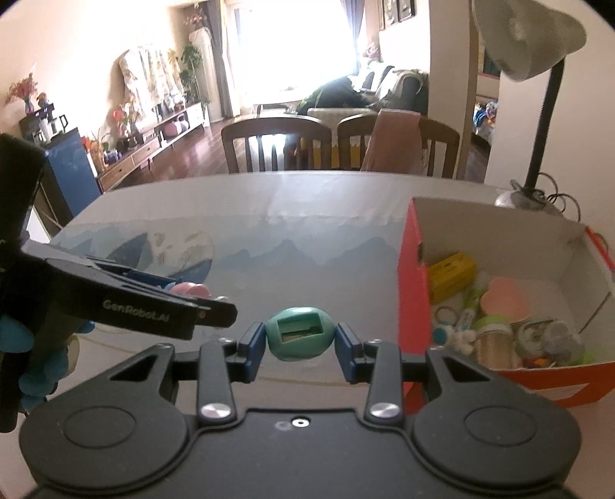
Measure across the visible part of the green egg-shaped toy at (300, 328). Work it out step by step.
Real size ≈ 2.5 cm
Edges: (298, 307), (303, 360)
Size in pixels = √((303 - 298)² + (360 - 307)²) = 53 px
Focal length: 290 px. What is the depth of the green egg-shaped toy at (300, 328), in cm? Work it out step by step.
Distance from the camera = focal length × real size / size in pixels = 290 × 2.5 / 53 = 13.7 cm
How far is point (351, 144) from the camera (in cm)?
104.8
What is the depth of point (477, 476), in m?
0.03
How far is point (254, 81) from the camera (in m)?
4.00
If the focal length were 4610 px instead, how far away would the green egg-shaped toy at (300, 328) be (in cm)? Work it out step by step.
Distance from the camera = focal length × real size / size in pixels = 4610 × 2.5 / 53 = 217.5 cm
